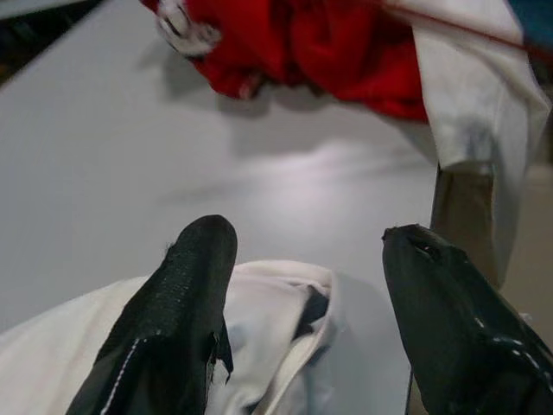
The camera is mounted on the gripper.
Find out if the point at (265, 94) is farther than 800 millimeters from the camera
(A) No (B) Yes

(A) No

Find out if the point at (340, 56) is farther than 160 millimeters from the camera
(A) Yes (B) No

(A) Yes

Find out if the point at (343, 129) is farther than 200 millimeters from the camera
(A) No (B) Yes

(B) Yes

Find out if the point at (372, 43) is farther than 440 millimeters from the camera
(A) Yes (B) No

(B) No

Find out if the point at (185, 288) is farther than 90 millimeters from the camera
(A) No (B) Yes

(A) No

